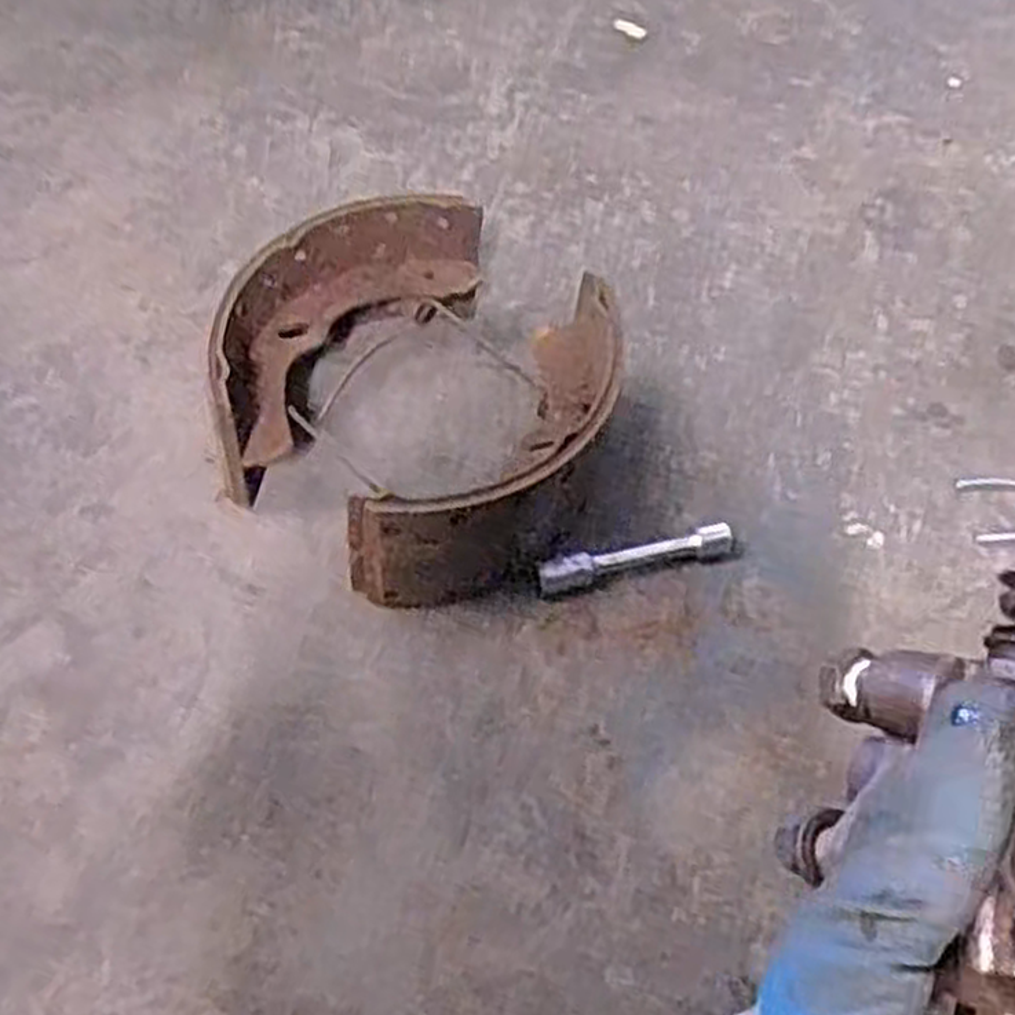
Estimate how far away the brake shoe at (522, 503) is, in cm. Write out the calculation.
Edges: (356, 592), (623, 337)
Physical size across the line of sight: about 26.1 cm
Size in pixels = sqrt((623 - 356)^2 + (592 - 337)^2) = 369 px
Focal length: about 1080 px
Depth = focal length * physical size / size in pixels = 1080 * 26.1 / 369 = 76.4 cm
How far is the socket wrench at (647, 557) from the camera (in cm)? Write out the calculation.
Edges: (536, 581), (735, 534)
Physical size across the line of sight: about 14.8 cm
Size in pixels = sqrt((735 - 536)^2 + (581 - 534)^2) = 204 px
Depth = focal length * physical size / size in pixels = 1080 * 14.8 / 204 = 78.4 cm
